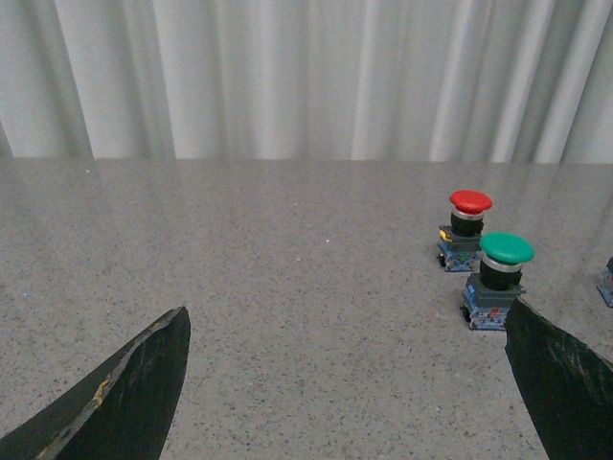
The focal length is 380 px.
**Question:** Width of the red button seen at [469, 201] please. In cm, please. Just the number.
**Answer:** 3.7

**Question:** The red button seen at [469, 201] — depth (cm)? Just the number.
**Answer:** 35.1

